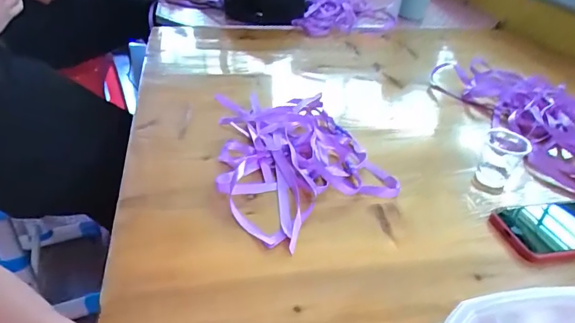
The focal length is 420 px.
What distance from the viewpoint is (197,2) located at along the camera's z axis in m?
1.031

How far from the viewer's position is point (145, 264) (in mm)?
358

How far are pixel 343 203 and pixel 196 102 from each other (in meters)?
0.287

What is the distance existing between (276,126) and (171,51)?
22.94 inches

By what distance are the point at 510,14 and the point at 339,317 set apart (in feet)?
3.228

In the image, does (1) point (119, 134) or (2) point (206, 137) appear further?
(1) point (119, 134)

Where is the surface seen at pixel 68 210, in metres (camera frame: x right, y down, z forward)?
(-0.484, 0.108, 0.923)

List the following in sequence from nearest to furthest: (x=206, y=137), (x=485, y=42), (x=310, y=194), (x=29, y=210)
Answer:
(x=310, y=194) → (x=206, y=137) → (x=29, y=210) → (x=485, y=42)

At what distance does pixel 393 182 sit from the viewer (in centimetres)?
45.9

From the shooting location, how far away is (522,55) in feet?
3.585

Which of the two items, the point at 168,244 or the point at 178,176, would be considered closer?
the point at 168,244

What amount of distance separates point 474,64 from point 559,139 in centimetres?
22.4

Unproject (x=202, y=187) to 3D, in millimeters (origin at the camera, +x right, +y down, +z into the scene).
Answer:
(-92, 28, 448)

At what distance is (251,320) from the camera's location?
0.319 m

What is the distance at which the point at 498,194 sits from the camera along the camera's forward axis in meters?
0.488

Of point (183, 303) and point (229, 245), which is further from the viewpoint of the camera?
point (229, 245)

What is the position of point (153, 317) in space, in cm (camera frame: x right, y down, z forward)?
(-10.2, 11.9, 31.9)

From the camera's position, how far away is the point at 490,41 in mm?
1048

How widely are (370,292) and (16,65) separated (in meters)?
0.944

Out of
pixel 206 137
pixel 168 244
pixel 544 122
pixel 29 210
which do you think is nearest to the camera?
pixel 168 244

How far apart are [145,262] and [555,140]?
0.537 m

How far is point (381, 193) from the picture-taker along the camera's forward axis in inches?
17.65

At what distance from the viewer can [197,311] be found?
12.69 inches
